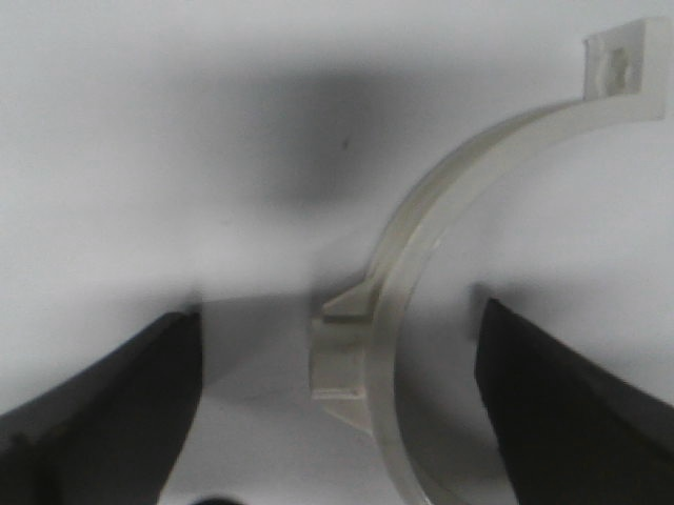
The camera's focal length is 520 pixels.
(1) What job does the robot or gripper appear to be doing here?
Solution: Picking up a curved plastic part
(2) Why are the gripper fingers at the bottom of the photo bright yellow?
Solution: They aren't yellow; the gripper fingers are dark, close to black.
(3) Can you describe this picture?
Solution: A blurry close-up shows a pale, curved plastic part with small block-like tabs on a light surface, with two dark gripper fingers reaching in from the bottom.
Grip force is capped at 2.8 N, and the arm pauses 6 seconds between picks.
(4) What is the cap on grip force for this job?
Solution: The grip force is capped at 2.8 N.
(5) Estimate how far the spot @ 423,239 lies from point 224,34 in the physical scene.
Solution: Around 6.4 cm.
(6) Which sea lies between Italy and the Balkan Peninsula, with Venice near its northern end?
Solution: The Adriatic Sea lies between Italy and the Balkan Peninsula.
